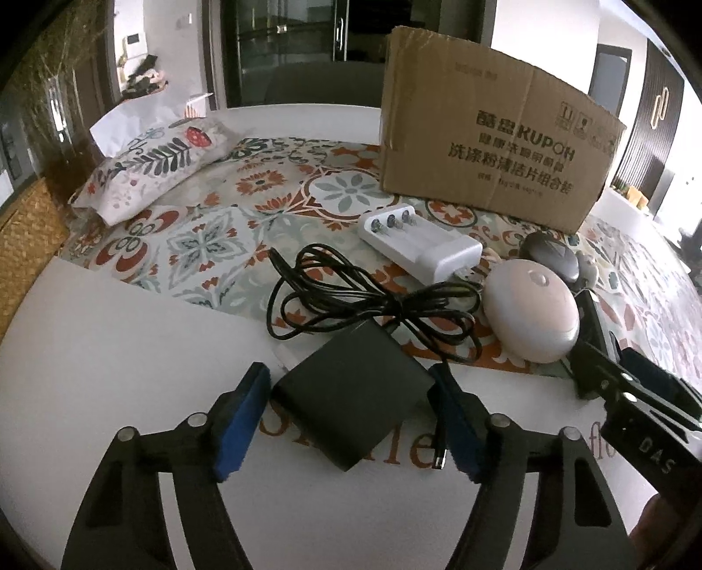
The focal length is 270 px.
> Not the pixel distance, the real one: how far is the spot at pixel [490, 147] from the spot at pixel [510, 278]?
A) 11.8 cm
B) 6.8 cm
A
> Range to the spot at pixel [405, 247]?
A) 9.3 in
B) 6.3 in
B
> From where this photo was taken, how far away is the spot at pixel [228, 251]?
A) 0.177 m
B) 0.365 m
A
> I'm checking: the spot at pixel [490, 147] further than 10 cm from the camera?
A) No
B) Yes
B
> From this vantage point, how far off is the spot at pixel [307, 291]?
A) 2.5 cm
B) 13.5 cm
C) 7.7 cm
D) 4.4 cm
B
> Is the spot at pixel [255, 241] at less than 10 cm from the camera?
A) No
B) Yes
A
